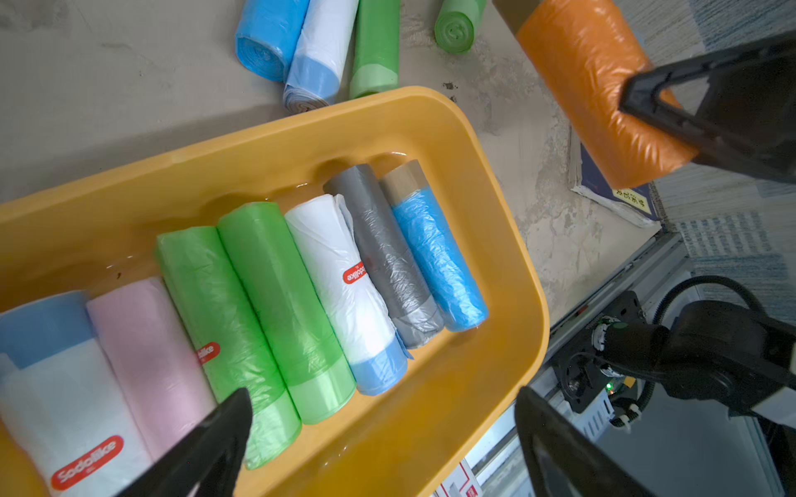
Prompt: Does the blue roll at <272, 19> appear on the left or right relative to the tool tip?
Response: left

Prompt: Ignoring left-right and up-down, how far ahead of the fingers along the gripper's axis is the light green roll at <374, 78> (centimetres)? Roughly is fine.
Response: 23 cm

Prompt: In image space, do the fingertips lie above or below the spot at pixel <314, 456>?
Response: above

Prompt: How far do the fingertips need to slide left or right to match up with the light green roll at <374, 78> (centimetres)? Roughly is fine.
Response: left: 1 cm

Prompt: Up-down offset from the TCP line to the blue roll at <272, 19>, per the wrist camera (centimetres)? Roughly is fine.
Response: up: 14 cm

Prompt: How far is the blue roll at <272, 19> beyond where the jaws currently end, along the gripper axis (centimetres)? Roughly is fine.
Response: 21 cm

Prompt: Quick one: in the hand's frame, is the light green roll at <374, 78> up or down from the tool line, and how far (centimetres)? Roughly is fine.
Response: up: 10 cm

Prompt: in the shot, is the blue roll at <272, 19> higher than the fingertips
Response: yes

